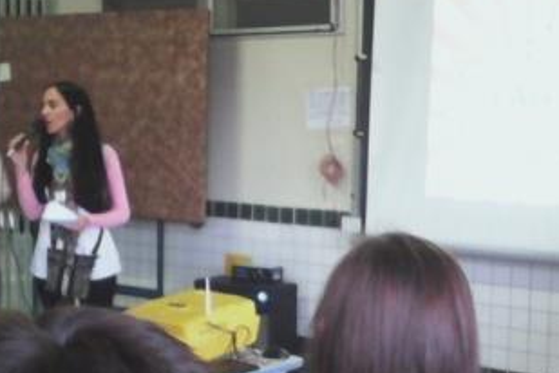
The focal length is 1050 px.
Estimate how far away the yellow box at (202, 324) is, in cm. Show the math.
Edges: (127, 310), (260, 328)
True span: about 37.7 cm
Apparent span = sqrt((260 - 127)^2 + (328 - 310)^2) = 134 px
Distance = focal length * true span / apparent span = 1050 * 37.7 / 134 = 295.4 cm
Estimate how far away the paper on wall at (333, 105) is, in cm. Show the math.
Edges: (305, 108), (354, 108)
True span: about 23.4 cm
Apparent span = 354 - 305 = 49 px
Distance = focal length * true span / apparent span = 1050 * 23.4 / 49 = 501.4 cm
